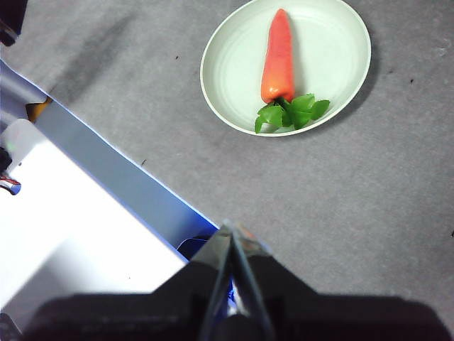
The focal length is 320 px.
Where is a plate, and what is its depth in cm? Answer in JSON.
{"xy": [330, 35], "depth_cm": 39.0}
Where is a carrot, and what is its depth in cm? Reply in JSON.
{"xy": [278, 84], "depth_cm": 35.2}
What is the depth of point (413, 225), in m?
0.309
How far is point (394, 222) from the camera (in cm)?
31.4
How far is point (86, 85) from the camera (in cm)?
48.4
